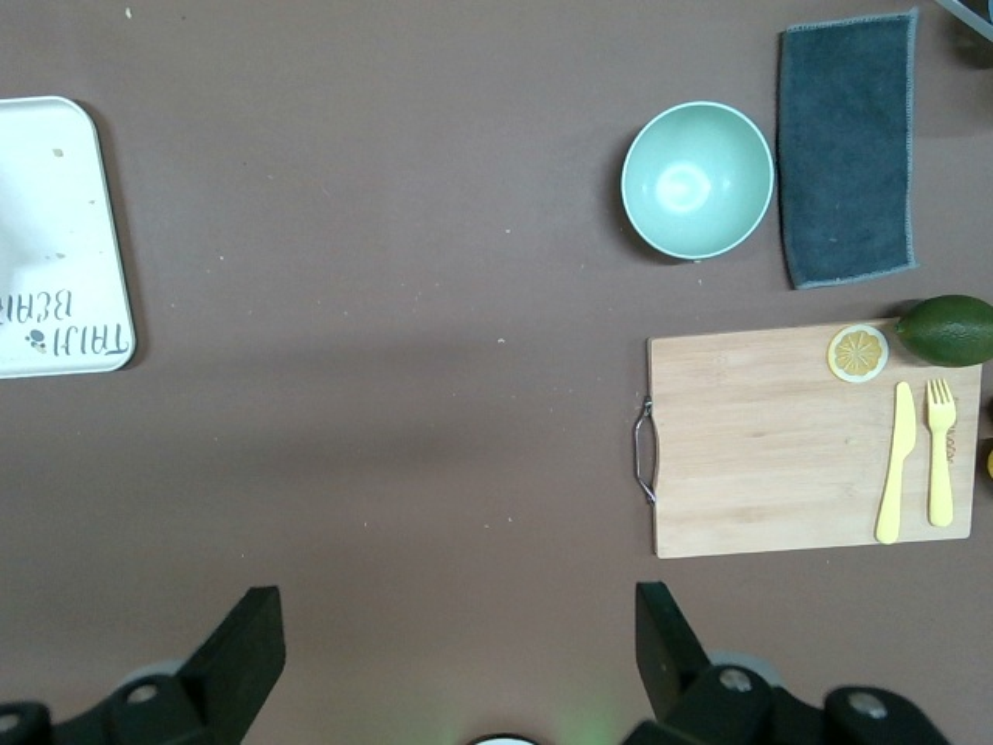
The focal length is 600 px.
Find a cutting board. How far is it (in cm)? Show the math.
Position in the image: (770, 446)
Edge pixels: (809, 326), (824, 547)
Span in pixels = √((824 − 809)² + (547 − 326)²) = 222 px
Real span ≈ 23.9 cm
Distance = focal length × real span ÷ span in pixels = 600 × 23.9 ÷ 222 = 64.6 cm
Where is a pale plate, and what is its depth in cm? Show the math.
Position in the image: (64, 295)
Edge pixels: (67, 100), (67, 373)
Span in pixels = 373 − 100 = 273 px
Real span ≈ 26.7 cm
Distance = focal length × real span ÷ span in pixels = 600 × 26.7 ÷ 273 = 58.7 cm
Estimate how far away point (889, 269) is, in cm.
58.8
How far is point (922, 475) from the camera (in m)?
0.618
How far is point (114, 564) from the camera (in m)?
0.665
